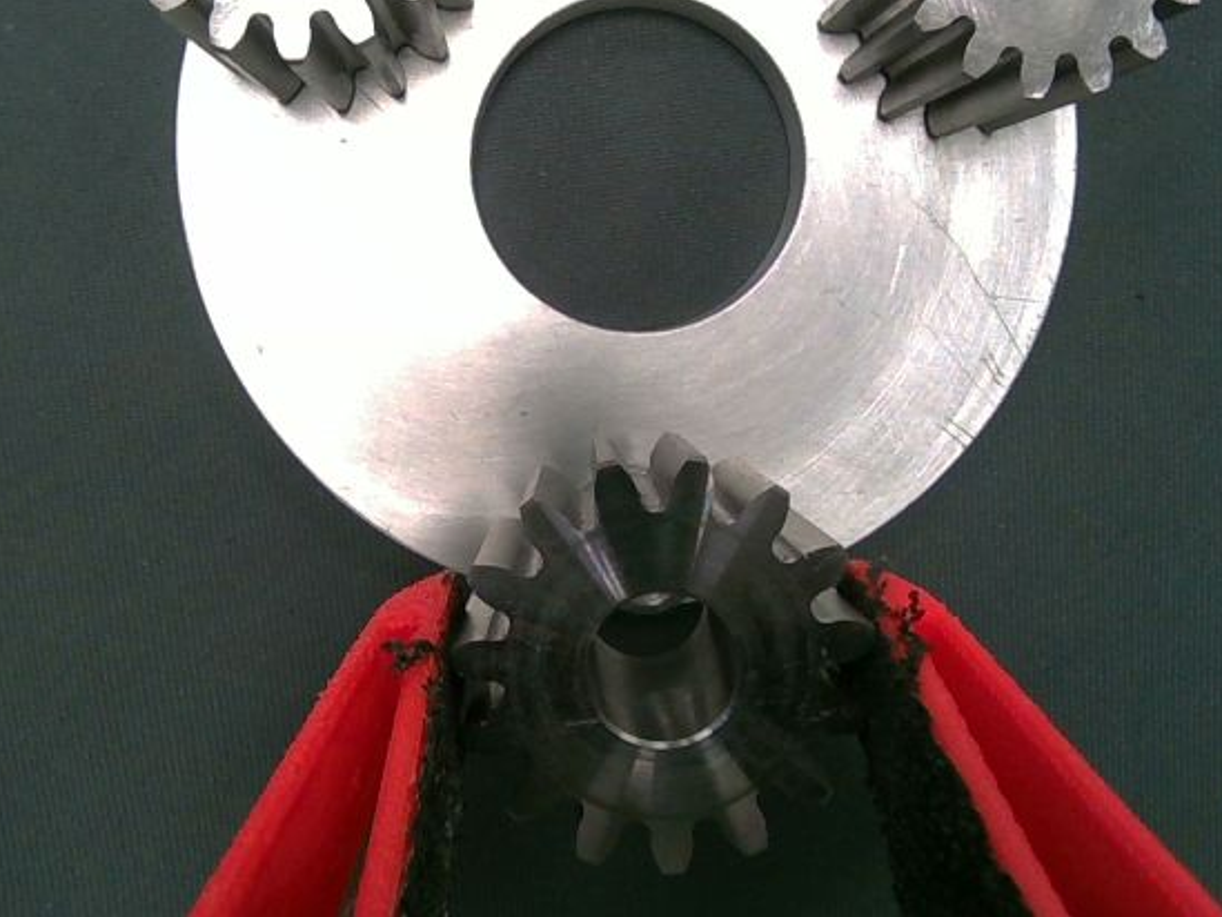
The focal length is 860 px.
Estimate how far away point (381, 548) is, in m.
0.142
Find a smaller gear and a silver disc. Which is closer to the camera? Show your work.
Smaller gear: at (720, 653), depth ≈ 8.7 cm
Silver disc: at (379, 330), depth ≈ 13.3 cm
Compare the depths: 8.7 < 13.3
Closer to the camera: smaller gear
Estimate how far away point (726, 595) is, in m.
0.082
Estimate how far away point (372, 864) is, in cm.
6.1
